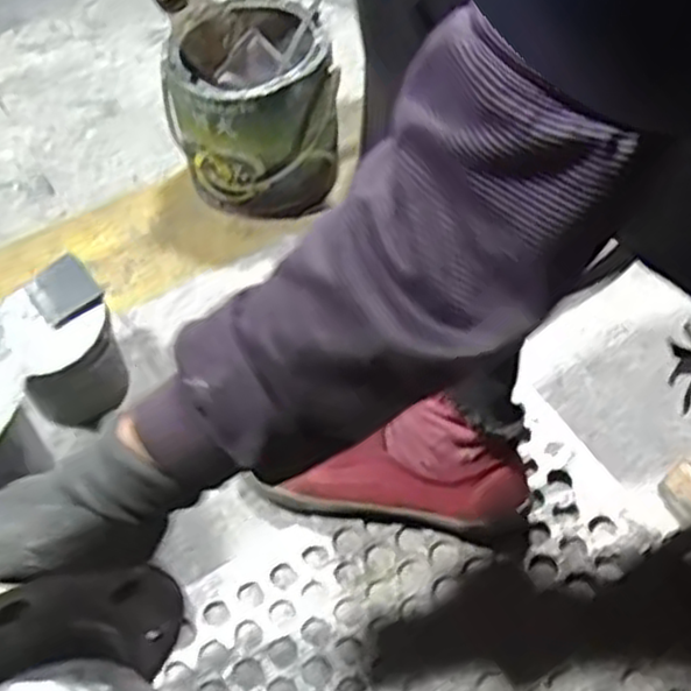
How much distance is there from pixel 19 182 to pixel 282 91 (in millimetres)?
330

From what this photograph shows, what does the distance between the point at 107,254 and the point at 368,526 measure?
388 millimetres

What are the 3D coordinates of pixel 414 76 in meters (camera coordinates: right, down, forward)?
(0.026, -0.102, 0.318)

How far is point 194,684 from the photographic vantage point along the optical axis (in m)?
0.582

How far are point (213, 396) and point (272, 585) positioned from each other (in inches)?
11.76

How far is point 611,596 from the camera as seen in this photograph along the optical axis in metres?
0.602

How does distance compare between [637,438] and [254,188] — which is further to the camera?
[254,188]

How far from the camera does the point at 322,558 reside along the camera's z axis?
2.069ft

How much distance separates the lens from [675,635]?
0.581 metres

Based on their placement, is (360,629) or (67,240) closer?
(360,629)

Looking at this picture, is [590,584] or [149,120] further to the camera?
[149,120]

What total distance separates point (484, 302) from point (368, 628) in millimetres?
354

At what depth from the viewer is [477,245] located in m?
0.309

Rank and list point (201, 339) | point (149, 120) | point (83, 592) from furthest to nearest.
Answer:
1. point (149, 120)
2. point (83, 592)
3. point (201, 339)

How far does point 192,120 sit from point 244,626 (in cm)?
44.2

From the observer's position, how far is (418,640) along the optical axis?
593 millimetres

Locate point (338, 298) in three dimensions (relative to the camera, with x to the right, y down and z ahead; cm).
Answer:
(-0.3, -1.9, 33.8)

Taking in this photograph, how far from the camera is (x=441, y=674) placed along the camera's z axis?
578mm

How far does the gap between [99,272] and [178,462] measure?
47.1 cm

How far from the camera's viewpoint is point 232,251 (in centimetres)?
83.4

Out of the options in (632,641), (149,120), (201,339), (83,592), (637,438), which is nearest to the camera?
(201,339)

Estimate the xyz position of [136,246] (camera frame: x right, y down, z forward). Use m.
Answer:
(-0.208, -0.099, 0.842)

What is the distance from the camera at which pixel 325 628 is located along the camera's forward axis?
0.601 meters
